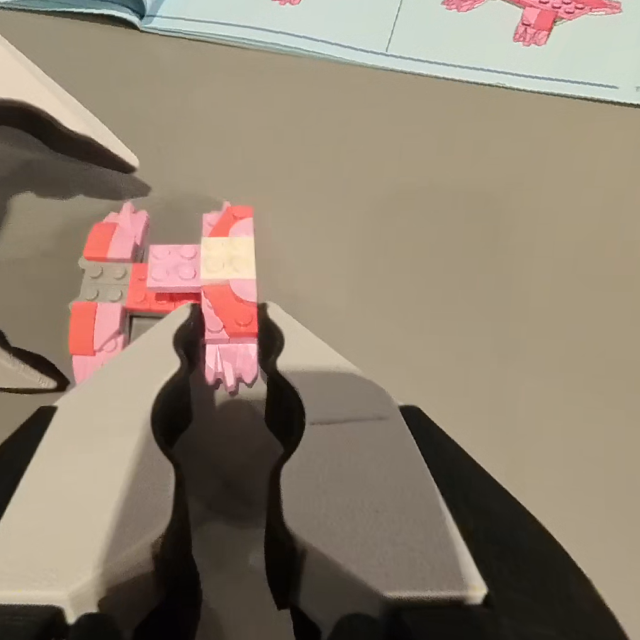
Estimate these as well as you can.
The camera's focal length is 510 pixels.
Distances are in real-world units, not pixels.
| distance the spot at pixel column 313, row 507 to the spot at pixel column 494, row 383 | 10 centimeters |
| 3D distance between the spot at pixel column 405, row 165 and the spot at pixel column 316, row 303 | 6 centimeters |
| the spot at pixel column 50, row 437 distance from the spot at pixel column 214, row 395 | 8 centimeters |
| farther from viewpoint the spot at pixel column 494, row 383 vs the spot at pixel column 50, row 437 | the spot at pixel column 494, row 383 |
